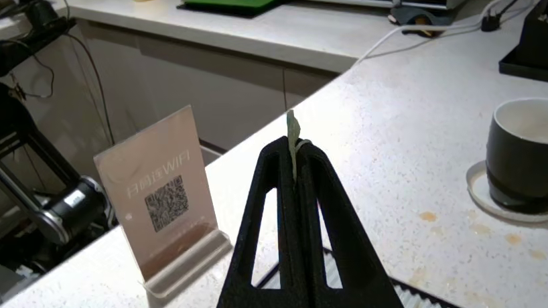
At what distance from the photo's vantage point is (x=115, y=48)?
1478mm

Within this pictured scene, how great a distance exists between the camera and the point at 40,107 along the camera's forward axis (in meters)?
1.550

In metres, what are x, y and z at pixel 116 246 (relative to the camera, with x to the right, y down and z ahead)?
(-0.177, 0.103, 0.473)

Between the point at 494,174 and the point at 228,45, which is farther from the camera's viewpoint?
the point at 228,45

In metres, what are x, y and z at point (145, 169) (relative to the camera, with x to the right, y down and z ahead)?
(-0.113, 0.014, 0.374)

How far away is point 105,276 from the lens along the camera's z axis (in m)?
0.435

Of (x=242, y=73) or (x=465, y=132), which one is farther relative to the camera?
(x=242, y=73)

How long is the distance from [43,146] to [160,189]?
1.005m

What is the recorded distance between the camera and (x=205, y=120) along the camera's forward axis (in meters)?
1.341

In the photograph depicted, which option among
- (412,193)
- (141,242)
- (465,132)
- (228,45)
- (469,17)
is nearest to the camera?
(141,242)

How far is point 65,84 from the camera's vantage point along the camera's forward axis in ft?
5.249

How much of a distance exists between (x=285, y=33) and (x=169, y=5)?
51.3cm

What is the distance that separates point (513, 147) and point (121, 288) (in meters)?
0.405

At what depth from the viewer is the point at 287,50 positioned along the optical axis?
960 mm

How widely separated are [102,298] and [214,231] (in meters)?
0.131

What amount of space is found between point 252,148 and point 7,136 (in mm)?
906

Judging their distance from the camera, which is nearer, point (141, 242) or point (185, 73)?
point (141, 242)

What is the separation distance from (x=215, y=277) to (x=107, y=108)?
4.912ft

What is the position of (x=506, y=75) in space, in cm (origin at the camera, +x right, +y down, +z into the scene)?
(37.6, -12.6, 72.8)

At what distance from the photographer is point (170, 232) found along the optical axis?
0.421 metres

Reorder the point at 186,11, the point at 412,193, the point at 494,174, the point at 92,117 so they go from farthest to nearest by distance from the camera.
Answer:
the point at 92,117
the point at 186,11
the point at 412,193
the point at 494,174

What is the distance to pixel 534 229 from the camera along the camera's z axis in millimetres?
445

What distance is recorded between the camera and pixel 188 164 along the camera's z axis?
16.23 inches
